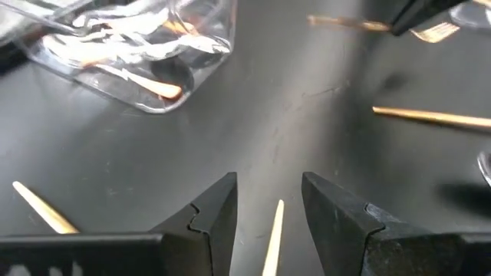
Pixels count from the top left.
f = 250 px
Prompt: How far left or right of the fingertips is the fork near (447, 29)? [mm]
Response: 261 to the right

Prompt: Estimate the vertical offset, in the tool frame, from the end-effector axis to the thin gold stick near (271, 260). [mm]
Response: 76 down

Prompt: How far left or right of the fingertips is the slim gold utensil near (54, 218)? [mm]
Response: 152 to the left

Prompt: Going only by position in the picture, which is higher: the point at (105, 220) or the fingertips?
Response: The fingertips

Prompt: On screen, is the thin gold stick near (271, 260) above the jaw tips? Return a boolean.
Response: False

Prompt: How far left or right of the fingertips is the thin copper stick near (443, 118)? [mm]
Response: 182 to the right

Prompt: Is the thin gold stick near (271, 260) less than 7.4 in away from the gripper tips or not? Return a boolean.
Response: True

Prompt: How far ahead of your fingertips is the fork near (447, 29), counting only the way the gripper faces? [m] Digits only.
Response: 0.27

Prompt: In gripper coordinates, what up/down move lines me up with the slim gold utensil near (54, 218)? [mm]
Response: 60 down

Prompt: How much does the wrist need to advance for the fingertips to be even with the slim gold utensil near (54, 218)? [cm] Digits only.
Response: 5

